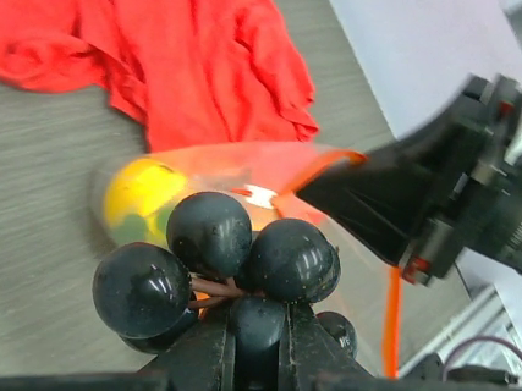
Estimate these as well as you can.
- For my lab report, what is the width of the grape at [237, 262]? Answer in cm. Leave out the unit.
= 2.1
